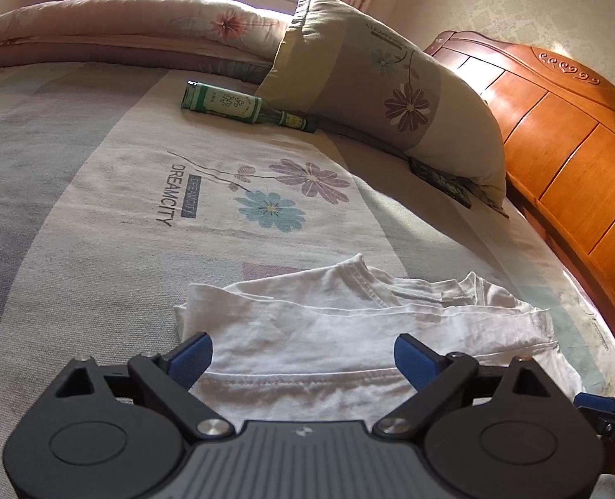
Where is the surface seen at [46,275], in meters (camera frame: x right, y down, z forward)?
(-0.180, 0.015, 0.154)

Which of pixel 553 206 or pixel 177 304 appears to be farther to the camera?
pixel 553 206

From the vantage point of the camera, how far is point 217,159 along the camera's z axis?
1.170ft

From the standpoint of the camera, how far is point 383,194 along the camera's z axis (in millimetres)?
447

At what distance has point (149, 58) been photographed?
0.58 meters

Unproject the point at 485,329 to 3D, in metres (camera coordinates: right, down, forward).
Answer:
(0.186, 0.081, 0.274)

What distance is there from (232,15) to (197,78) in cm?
18.2

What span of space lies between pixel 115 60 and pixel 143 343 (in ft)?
2.53

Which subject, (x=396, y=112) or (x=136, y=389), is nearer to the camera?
(x=136, y=389)

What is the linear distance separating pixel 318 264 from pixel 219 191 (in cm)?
13.1

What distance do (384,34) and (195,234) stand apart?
2.013ft

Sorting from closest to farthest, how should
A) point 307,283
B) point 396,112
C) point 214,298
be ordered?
1. point 214,298
2. point 307,283
3. point 396,112

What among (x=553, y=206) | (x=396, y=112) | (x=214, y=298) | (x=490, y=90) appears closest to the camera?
(x=214, y=298)

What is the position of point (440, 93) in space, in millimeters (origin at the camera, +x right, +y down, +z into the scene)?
(298, -352, 580)

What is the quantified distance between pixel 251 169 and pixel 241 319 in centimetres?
23.5

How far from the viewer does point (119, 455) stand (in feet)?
0.14

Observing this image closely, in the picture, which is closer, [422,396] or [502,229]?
[422,396]

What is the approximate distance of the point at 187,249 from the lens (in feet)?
0.76

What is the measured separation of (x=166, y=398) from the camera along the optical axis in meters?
0.07

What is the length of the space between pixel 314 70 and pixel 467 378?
1.885 feet

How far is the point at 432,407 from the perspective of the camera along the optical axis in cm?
6.4

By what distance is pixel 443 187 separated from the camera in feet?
1.96

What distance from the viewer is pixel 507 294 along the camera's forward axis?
35.9 centimetres
